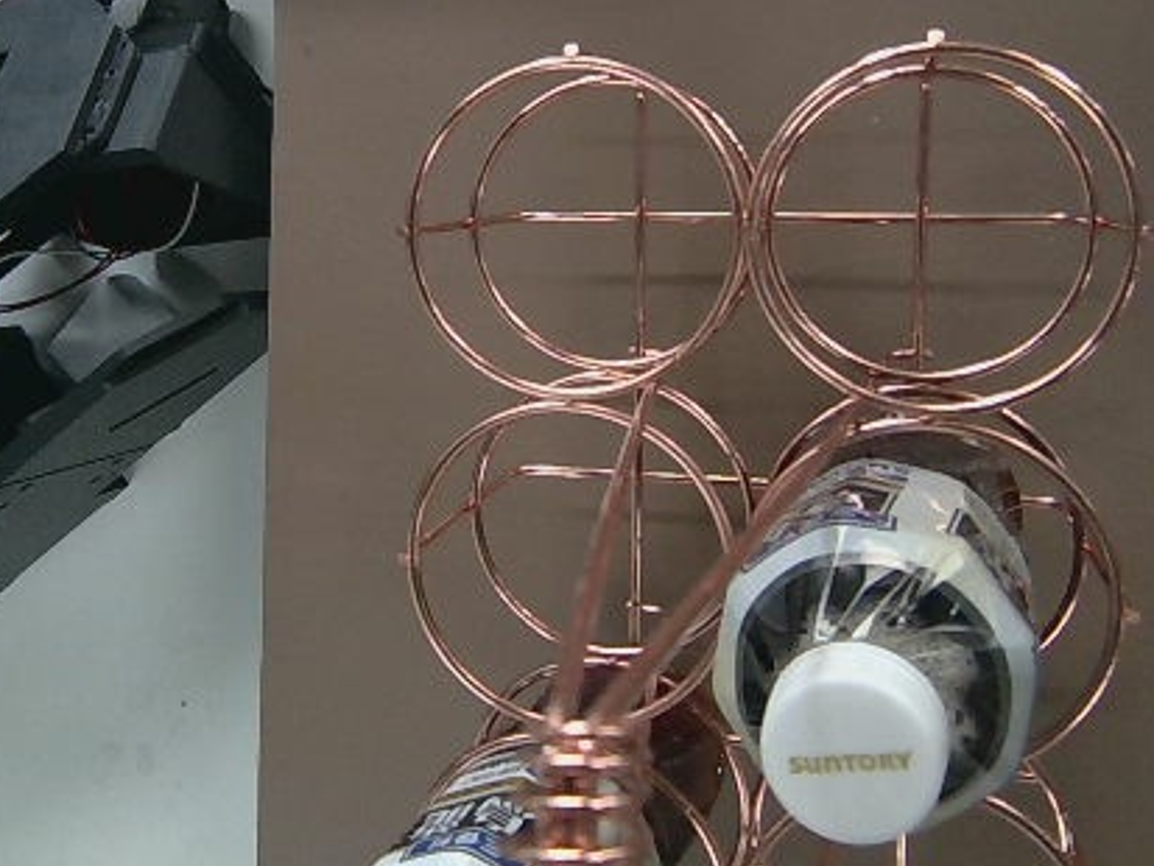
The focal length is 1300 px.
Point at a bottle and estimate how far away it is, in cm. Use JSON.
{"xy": [875, 677], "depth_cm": 24.1}
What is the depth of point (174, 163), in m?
0.489
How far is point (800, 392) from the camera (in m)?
0.452
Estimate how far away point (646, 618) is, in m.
0.467
